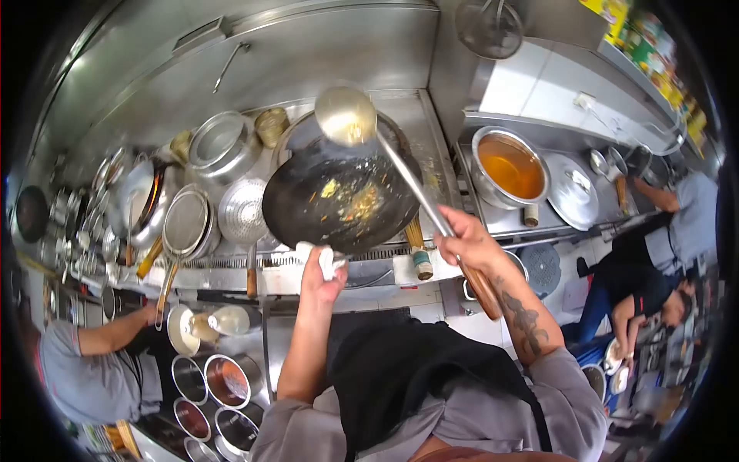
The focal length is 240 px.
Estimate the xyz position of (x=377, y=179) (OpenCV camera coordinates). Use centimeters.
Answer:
(2.3, -14.6, 73.4)

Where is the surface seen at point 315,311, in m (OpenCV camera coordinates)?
(-0.099, 0.154, 0.403)

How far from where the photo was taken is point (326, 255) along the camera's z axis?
43.9 cm

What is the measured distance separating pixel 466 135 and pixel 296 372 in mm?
869

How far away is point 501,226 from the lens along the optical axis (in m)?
0.69

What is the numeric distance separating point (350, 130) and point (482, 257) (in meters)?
0.36

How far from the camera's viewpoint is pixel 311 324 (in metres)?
0.40

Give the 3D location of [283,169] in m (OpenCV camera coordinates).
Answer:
(-0.268, -0.174, 0.684)

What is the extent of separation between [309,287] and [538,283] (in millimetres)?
1163

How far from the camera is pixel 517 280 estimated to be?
12.27 inches

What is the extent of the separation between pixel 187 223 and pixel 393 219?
785 millimetres

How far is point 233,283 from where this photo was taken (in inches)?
28.41

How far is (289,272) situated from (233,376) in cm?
41.6

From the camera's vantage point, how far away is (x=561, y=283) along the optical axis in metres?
1.38

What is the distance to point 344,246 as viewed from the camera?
1.971 feet

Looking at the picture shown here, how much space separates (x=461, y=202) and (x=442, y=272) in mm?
277

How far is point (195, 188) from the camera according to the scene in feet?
2.40

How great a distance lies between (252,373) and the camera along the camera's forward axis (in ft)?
1.94
